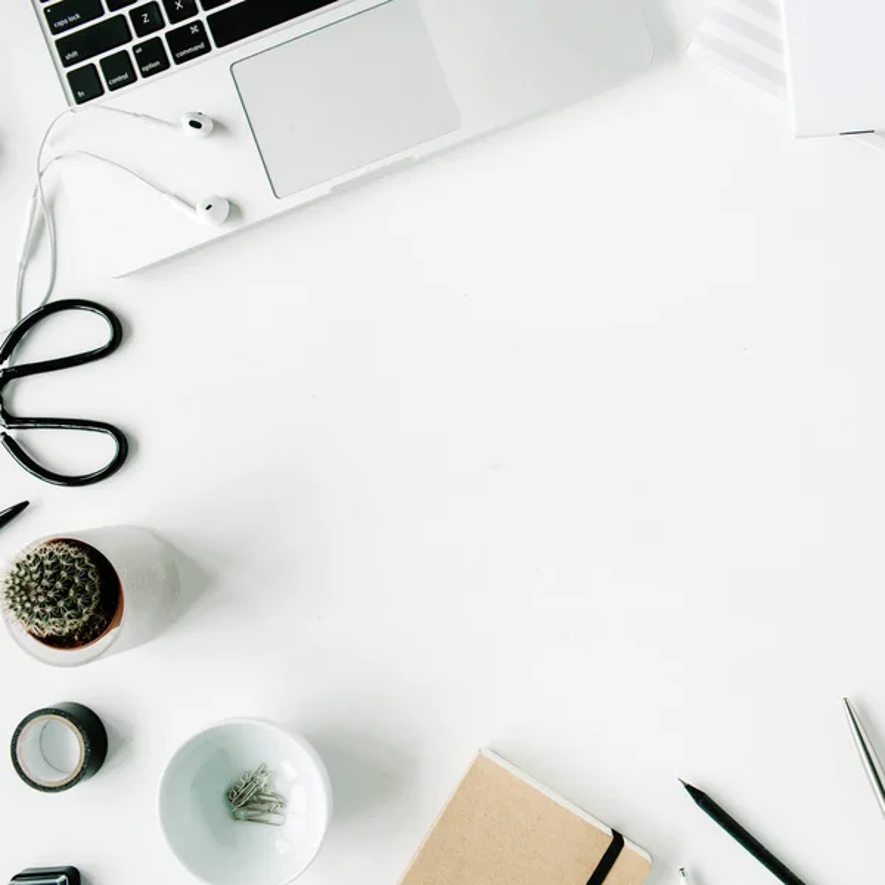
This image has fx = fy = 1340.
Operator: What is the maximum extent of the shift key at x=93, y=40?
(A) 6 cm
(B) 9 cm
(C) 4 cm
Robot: C
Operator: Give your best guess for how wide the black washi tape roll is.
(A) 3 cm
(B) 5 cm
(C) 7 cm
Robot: B
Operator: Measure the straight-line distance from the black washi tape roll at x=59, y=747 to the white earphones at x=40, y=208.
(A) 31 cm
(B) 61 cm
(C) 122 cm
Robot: A
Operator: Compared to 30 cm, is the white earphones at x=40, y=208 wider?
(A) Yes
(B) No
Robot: B
